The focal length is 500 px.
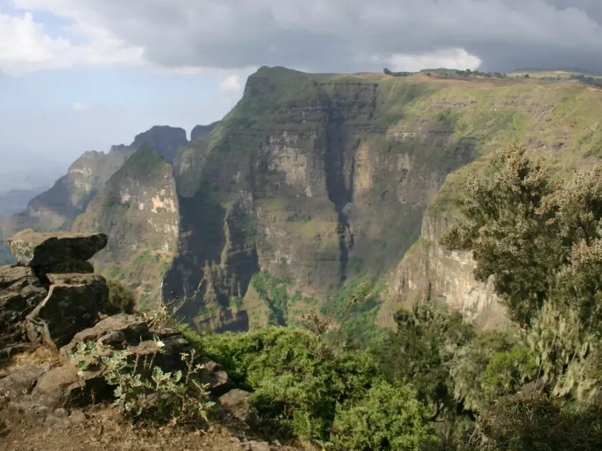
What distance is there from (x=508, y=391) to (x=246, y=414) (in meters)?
9.34

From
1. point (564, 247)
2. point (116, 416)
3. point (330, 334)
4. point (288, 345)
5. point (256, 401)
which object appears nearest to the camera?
point (116, 416)

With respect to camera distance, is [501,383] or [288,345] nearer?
[288,345]

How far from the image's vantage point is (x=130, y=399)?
9.02 m

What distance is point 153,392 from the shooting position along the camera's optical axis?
9.37 metres

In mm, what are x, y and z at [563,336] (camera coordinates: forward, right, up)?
(16299, 8572, -3655)

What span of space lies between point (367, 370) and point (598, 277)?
8281mm

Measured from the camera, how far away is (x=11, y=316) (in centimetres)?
1208

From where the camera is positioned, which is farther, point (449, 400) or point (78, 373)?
point (449, 400)

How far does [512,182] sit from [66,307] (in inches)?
576

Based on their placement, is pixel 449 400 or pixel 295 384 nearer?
pixel 295 384

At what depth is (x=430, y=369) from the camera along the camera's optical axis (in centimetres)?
2076

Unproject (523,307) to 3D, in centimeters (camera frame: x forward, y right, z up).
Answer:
(1913, 852, -317)

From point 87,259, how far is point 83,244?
0.77 m

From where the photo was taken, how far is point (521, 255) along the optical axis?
17571 mm

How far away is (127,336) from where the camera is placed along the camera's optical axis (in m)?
10.5

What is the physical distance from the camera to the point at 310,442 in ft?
33.9

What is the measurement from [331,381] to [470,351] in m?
9.34

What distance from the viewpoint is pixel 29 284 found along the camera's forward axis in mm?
12644

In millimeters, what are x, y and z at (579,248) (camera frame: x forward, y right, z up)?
(15157, 8469, -717)

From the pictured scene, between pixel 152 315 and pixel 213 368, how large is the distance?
1.87 m

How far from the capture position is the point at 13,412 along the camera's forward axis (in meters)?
8.74

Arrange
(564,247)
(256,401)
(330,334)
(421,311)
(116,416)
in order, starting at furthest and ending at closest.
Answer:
1. (421,311)
2. (330,334)
3. (564,247)
4. (256,401)
5. (116,416)
